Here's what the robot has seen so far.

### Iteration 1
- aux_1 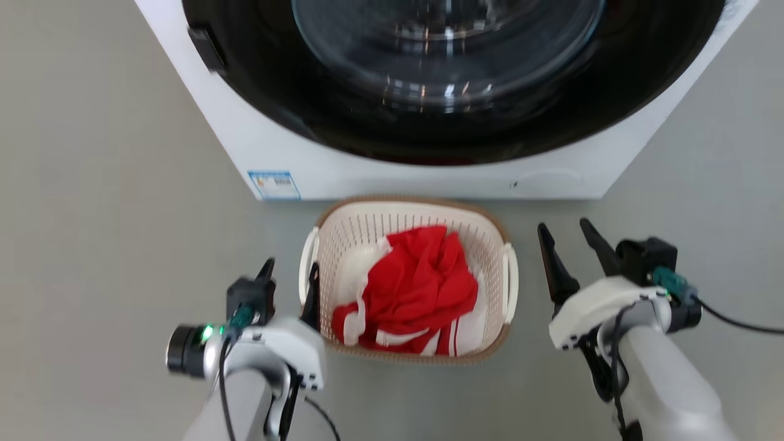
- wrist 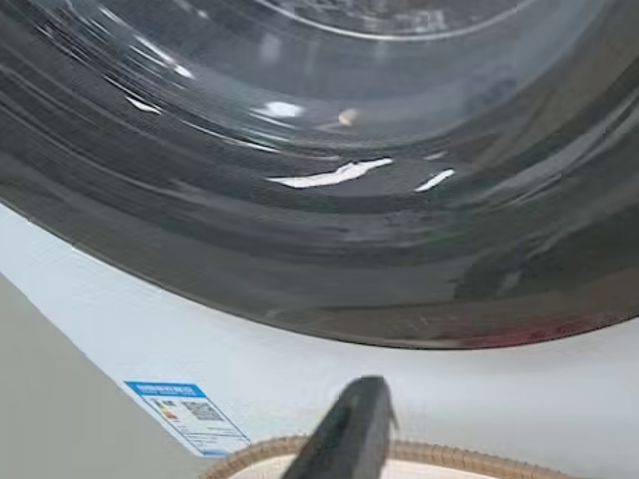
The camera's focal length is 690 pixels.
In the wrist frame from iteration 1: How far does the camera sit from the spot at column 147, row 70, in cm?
34.4


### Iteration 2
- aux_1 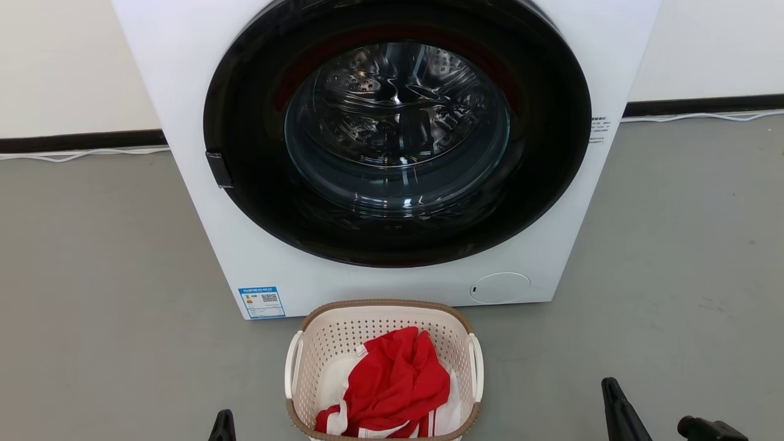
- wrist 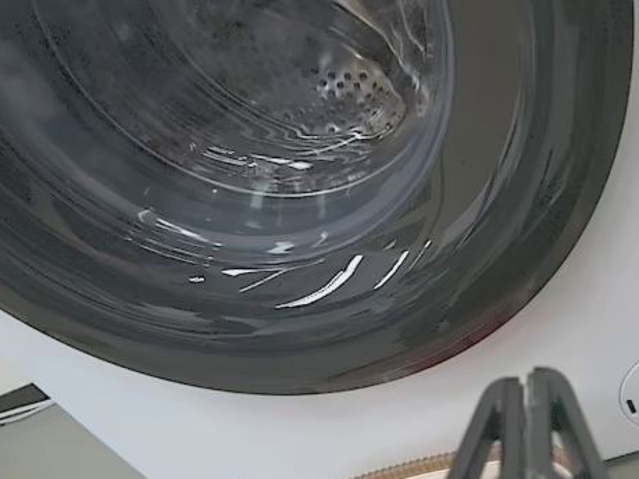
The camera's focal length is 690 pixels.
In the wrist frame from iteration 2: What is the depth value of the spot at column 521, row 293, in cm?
43.7

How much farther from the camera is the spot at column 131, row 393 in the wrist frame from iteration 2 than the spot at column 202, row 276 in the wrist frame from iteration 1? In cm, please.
21.7

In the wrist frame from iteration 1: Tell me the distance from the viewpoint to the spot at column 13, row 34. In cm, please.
35.3

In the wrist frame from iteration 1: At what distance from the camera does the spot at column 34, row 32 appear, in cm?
35.2

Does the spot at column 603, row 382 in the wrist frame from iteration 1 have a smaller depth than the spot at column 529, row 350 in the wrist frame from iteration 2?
Yep

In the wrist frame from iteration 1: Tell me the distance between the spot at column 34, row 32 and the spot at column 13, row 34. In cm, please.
0.9

